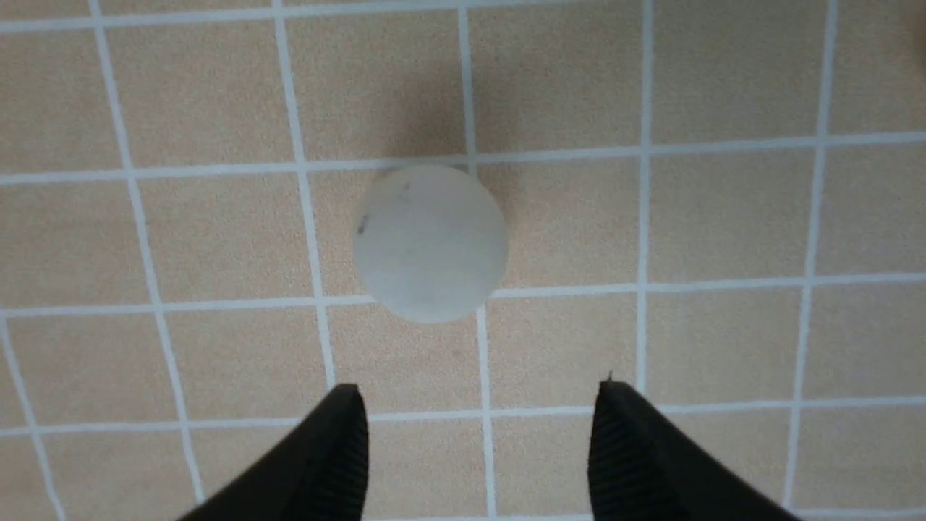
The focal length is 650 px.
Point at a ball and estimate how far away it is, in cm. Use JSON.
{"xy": [430, 243], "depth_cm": 15.6}
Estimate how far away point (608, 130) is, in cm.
18.2
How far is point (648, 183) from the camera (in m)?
0.19
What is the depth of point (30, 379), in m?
0.20
